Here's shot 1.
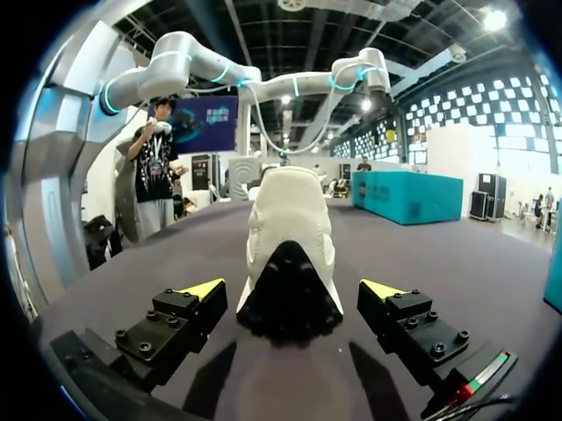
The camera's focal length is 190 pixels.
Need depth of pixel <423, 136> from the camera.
4.54 m
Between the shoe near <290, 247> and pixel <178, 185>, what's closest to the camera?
The shoe near <290, 247>
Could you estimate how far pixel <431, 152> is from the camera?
4.25 m
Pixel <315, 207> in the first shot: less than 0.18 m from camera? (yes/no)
Yes
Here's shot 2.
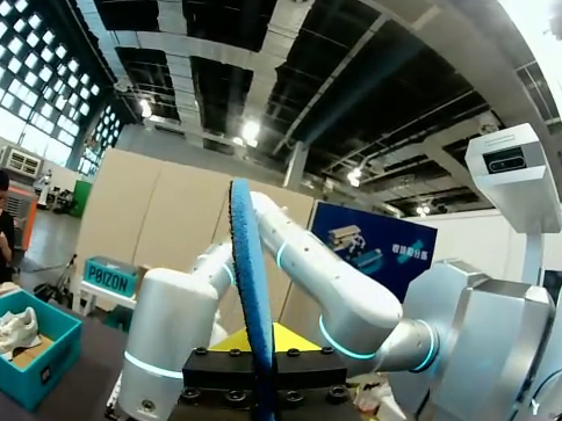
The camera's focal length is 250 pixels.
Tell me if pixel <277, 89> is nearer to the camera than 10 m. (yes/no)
Yes
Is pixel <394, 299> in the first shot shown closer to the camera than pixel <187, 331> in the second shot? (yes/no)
Yes
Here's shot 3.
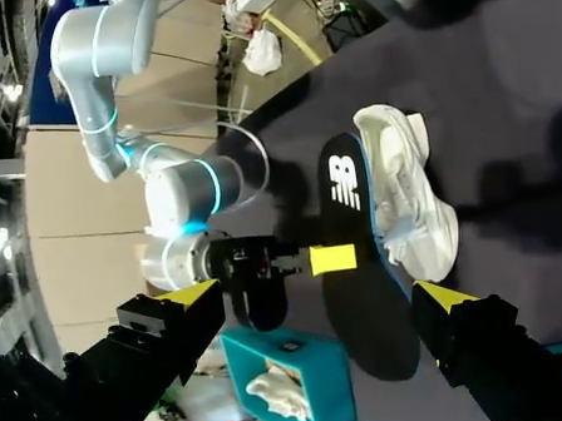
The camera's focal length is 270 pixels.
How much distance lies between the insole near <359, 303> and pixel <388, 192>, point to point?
0.19 m
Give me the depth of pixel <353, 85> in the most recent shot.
0.48 m
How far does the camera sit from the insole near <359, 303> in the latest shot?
0.23 m
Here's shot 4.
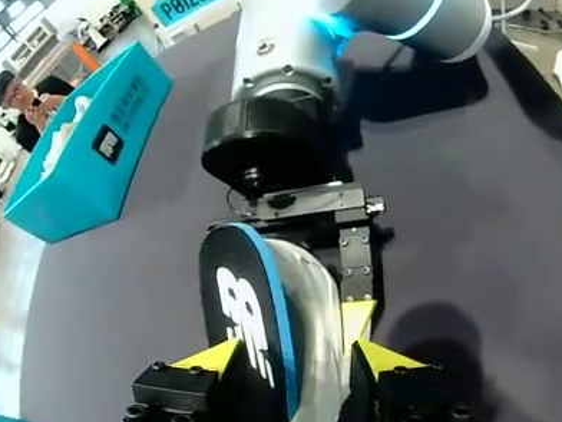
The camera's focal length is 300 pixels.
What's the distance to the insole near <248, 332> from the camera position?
0.12 m
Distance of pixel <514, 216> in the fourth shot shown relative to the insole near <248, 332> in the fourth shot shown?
0.23 m
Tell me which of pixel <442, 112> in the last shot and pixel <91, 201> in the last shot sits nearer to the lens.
Pixel <442, 112> in the last shot
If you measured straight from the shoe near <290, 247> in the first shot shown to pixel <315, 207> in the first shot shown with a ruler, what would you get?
0.03 m
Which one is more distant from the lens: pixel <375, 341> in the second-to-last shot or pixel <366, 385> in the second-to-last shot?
Pixel <366, 385> in the second-to-last shot
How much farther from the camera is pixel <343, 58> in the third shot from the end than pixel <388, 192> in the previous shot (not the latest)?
3.72 m
